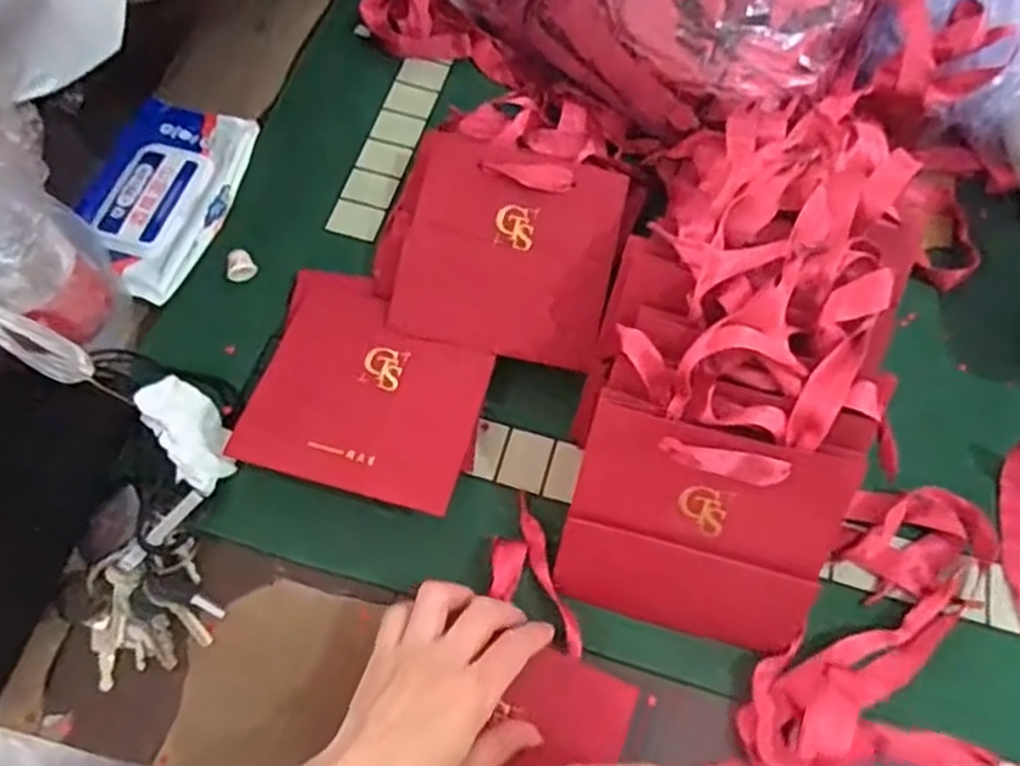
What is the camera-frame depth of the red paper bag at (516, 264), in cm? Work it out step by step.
Opposite edges: (379, 238), (606, 291)
Actual span parallel to the image plane ≈ 15.8 cm
Span in pixels = √((606 - 379)² + (291 - 238)²) = 233 px
Focal length ≈ 760 px
Depth = focal length × actual span / span in pixels = 760 × 15.8 / 233 = 51.5 cm
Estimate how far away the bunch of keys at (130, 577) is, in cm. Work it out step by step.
Opposite edges: (109, 500), (109, 691)
Actual span parallel to the image plane ≈ 11.4 cm
Span in pixels = 691 - 500 = 191 px
Depth = focal length × actual span / span in pixels = 760 × 11.4 / 191 = 45.4 cm
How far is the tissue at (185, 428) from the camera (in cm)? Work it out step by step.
Opposite edges: (143, 386), (209, 496)
Actual span parallel to the image plane ≈ 8.1 cm
Span in pixels = √((209 - 143)² + (496 - 386)²) = 128 px
Depth = focal length × actual span / span in pixels = 760 × 8.1 / 128 = 48.1 cm
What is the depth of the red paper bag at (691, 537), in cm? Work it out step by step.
Opposite edges: (574, 488), (828, 555)
Actual span parallel to the image plane ≈ 14.3 cm
Span in pixels = √((828 - 574)² + (555 - 488)²) = 263 px
Depth = focal length × actual span / span in pixels = 760 × 14.3 / 263 = 41.3 cm
